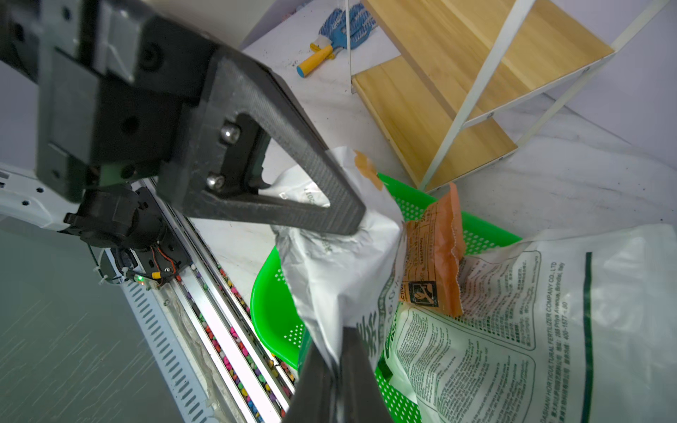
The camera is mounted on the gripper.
**How far is point (244, 409) from me, looking through this camera?**
approximately 35.5 cm

**From this vantage point, how far off is point (568, 114)?**
approximately 48.4 cm

**farther from camera: point (476, 143) than point (471, 18)? (Y/N)**
Y

**What's the depth of point (494, 104) in this frame?**
approximately 25.3 cm

